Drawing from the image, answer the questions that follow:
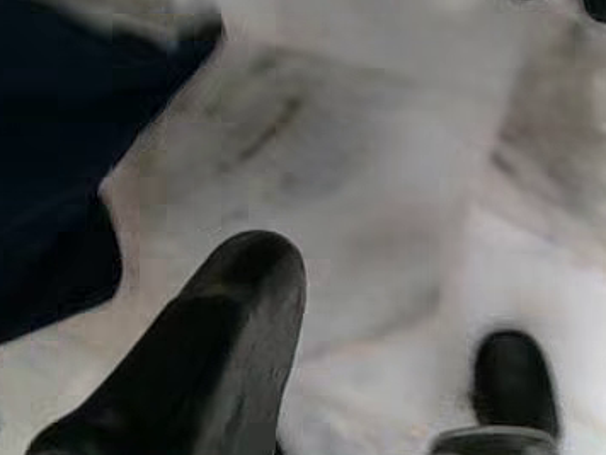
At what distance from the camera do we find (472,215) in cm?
60.0

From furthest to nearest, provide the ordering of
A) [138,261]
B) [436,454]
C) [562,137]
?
[138,261] > [562,137] > [436,454]

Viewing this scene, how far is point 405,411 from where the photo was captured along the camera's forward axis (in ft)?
2.049

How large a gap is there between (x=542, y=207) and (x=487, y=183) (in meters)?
0.052

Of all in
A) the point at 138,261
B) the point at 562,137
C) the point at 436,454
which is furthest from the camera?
the point at 138,261

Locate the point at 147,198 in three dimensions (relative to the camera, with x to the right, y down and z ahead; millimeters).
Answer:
(-154, -30, 710)

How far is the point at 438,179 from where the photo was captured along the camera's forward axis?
0.609 meters

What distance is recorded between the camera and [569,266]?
1.885 feet

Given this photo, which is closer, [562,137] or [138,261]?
[562,137]

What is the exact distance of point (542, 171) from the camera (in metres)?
0.580

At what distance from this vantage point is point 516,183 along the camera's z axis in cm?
58.7

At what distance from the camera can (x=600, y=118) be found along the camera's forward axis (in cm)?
56.3

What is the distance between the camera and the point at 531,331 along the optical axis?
586 mm

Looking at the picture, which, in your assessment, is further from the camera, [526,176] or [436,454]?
[526,176]

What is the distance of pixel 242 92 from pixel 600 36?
1.102ft

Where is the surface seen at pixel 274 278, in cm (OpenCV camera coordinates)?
(-0.3, 0.6, 8.7)

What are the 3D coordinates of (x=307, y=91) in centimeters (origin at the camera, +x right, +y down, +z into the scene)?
(0.5, -12.9, 64.7)

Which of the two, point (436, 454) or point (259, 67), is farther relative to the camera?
point (259, 67)

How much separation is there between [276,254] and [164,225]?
62.1cm

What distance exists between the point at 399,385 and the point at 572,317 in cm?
16.8

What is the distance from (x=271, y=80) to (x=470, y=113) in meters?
0.194

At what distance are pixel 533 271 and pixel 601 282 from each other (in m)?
0.058

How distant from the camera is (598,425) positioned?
0.570 metres
